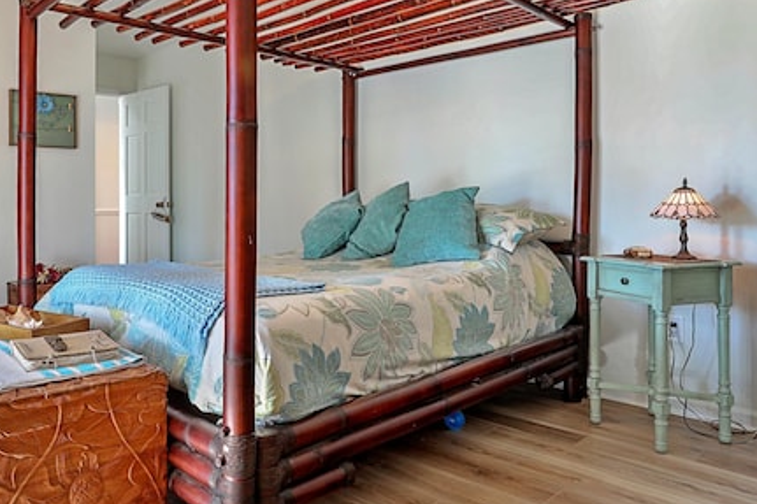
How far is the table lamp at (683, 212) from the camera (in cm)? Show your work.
Edge pixels: (650, 213), (694, 258)
True size ≈ 25.0 cm
Size in the image = √((694 − 650)² + (258 − 213)²) = 63 px
Focal length ≈ 620 px
Depth = focal length × true size ÷ size in the image = 620 × 25.0 ÷ 63 = 246.0 cm
